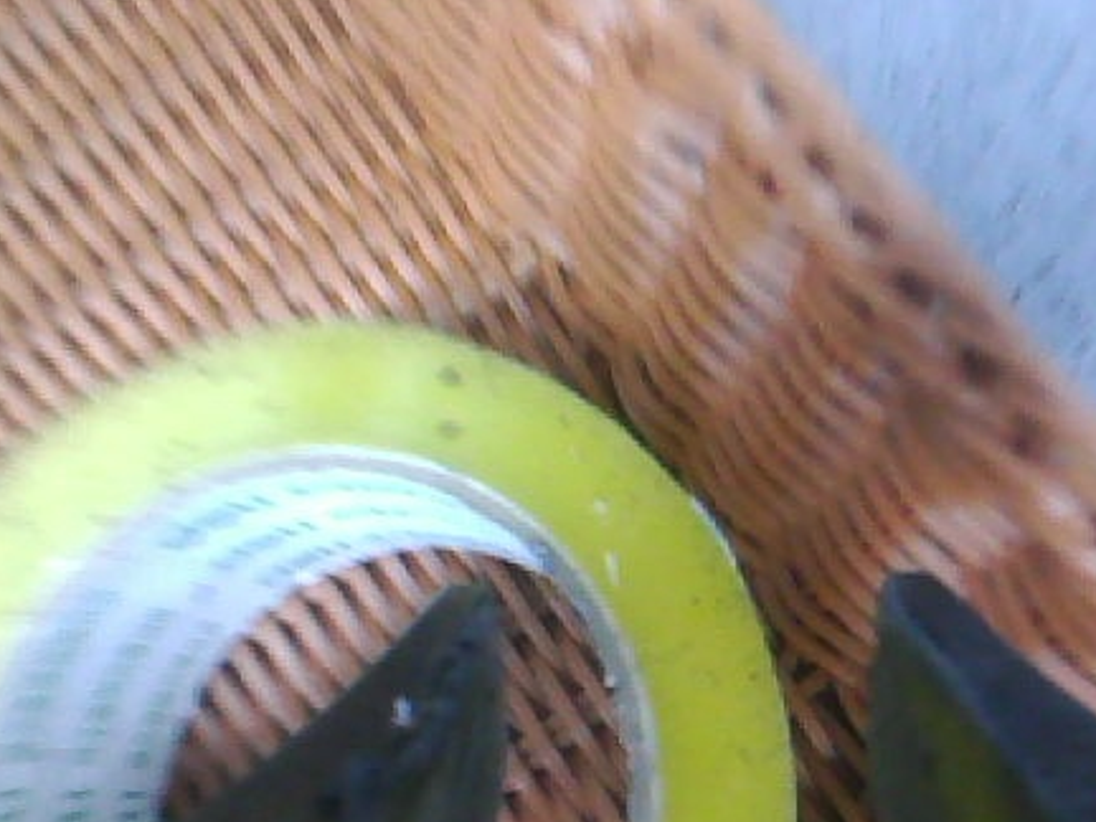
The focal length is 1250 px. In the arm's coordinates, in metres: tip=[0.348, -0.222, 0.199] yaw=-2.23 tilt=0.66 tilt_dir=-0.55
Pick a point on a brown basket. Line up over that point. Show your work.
Brown basket: pixel (209, 74)
Going straight down, the gripper lands at: (681, 733)
Offset right in the image ≈ -0.086 m
Offset up in the image ≈ 0.108 m
Image right, in the arm's axes = (cos(yaw), sin(yaw)) = (cos(-2.23), sin(-2.23)) = (-0.612, -0.790)
Image up, in the arm's axes = (-sin(yaw), cos(yaw)) = (0.790, -0.612)
Move = offset right × image right + offset up × image up = -0.086 × (-0.612, -0.790) + 0.108 × (0.790, -0.612) = (0.138, 0.002) m
New position = tip + move = (0.348, -0.222) + (0.138, 0.002) = (0.486, -0.220) m
Length of the move = √(0.138² + 0.002²) = 0.138 m
Lined up before the move (within 0.02 m)? 0.138 ≥ 0.02, so no
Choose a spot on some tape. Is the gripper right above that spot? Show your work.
Tape: pixel (62, 625)
Going straight down, the gripper lands at: (681, 733)
Offset right in the image ≈ -0.072 m
Offset up in the image ≈ 0.011 m
Image right, in the arm's axes = (cos(yaw), sin(yaw)) = (cos(-2.23), sin(-2.23)) = (-0.612, -0.790)
Image up, in the arm's axes = (-sin(yaw), cos(yaw)) = (0.790, -0.612)
Move = offset right × image right + offset up × image up = -0.072 × (-0.612, -0.790) + 0.011 × (0.790, -0.612) = (0.053, 0.050) m
New position = tip + move = (0.348, -0.222) + (0.053, 0.050) = (0.401, -0.172) m
Length of the move = √(0.053² + 0.050²) = 0.073 m
Lined up (within 0.02 m)? 0.073 ≥ 0.02, so no
